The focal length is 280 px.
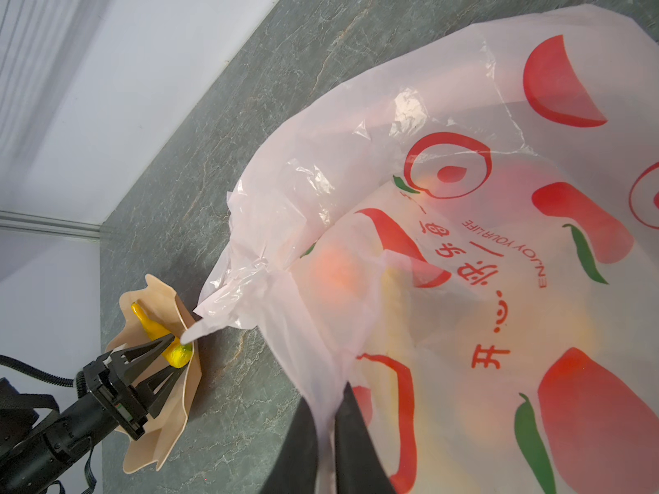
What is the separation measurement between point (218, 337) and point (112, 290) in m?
0.437

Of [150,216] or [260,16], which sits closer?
[260,16]

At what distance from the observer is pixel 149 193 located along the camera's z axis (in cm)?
60.7

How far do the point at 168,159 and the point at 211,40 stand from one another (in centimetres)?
23.5

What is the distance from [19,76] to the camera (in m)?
0.441

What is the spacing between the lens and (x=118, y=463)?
0.548m

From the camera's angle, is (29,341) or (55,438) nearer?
(55,438)

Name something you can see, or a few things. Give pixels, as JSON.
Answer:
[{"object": "plastic bag", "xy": [483, 171]}]

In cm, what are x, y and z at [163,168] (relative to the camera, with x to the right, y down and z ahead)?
(-35.6, -15.9, 58.5)

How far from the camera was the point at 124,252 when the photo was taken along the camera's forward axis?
25.56 inches

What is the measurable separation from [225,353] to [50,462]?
199 millimetres

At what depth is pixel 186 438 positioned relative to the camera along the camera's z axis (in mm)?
432

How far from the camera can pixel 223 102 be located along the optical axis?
18.81 inches

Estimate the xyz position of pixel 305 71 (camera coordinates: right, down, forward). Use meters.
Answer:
(-0.033, -0.226, 0.373)

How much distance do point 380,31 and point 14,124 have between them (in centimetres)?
66.7

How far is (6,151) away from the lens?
1.749ft

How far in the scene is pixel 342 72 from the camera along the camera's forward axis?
0.336 meters

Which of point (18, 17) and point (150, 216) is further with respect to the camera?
point (150, 216)
